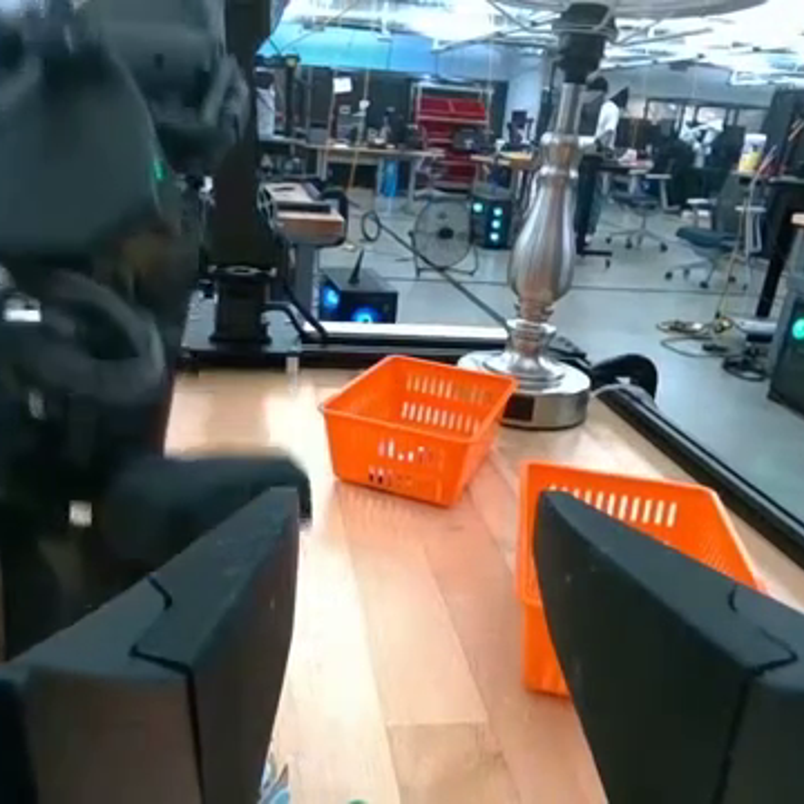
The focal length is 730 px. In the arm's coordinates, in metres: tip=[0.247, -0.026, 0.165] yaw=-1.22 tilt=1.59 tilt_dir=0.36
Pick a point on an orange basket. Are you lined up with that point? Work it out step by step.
Orange basket: at (427, 465)
Spot straight below the gripper: below the image
Gap right in the image ≈ 0.044 m
Gap up in the image ≈ 0.353 m
Image right, in the arm's axes = (cos(yaw), sin(yaw)) = (cos(-1.22), sin(-1.22)) = (0.344, -0.939)
Image up, in the arm's axes = (-sin(yaw), cos(yaw)) = (0.939, 0.344)
Move = gap right · image right + gap up · image up = 0.044 · (0.344, -0.939) + 0.353 · (0.939, 0.344) = (0.347, 0.080) m
New position = tip + move = (0.247, -0.026) + (0.347, 0.080) = (0.594, 0.054) m
Distance to move = √(0.347² + 0.080²) = 0.356 m
Lined up (within 0.02 m)? 0.356 ≥ 0.02, so no
